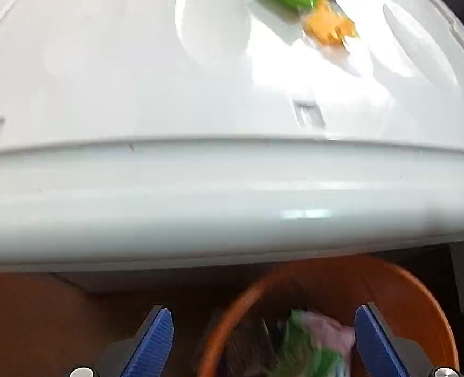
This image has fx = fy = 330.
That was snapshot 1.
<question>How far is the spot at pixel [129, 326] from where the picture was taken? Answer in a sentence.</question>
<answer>From where the picture was taken, the spot at pixel [129, 326] is about 47.9 cm away.</answer>
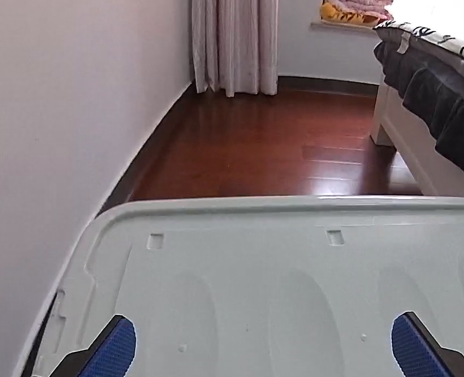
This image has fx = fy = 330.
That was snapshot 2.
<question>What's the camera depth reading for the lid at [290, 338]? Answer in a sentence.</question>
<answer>Looking through the camera, the lid at [290, 338] is about 28.9 cm away.</answer>
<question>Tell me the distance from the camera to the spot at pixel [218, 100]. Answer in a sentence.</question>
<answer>The spot at pixel [218, 100] lies at roughly 188.2 cm from the camera.</answer>
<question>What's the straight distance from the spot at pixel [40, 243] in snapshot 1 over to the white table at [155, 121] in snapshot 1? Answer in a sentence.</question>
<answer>The 3D distance between the spot at pixel [40, 243] in snapshot 1 and the white table at [155, 121] in snapshot 1 comes to 10.3 cm.</answer>
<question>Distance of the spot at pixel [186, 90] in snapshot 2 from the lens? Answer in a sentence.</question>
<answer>The spot at pixel [186, 90] in snapshot 2 sits 176.5 cm from the camera.</answer>
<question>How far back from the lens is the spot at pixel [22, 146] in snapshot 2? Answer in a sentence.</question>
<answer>From the lens, the spot at pixel [22, 146] in snapshot 2 is about 58.5 cm away.</answer>
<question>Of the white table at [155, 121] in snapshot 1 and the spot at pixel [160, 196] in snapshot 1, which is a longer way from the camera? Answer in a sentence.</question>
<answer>Of the pair the white table at [155, 121] in snapshot 1 and the spot at pixel [160, 196] in snapshot 1, the one farther out is the white table at [155, 121] in snapshot 1.</answer>
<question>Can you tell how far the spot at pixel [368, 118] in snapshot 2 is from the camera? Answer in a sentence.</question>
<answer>From the lens, the spot at pixel [368, 118] in snapshot 2 is about 164.3 cm away.</answer>
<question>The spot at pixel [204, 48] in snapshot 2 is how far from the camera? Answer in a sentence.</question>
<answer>Seen from the camera, the spot at pixel [204, 48] in snapshot 2 lies at a depth of 175.6 cm.</answer>
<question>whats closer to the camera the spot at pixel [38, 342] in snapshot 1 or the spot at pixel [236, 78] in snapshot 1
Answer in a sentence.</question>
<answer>Of the two, the spot at pixel [38, 342] in snapshot 1 and the spot at pixel [236, 78] in snapshot 1, the one nearest the camera is the spot at pixel [236, 78] in snapshot 1.</answer>
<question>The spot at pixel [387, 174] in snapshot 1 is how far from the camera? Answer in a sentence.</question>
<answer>The scene depth at the spot at pixel [387, 174] in snapshot 1 is 21.1 cm.</answer>
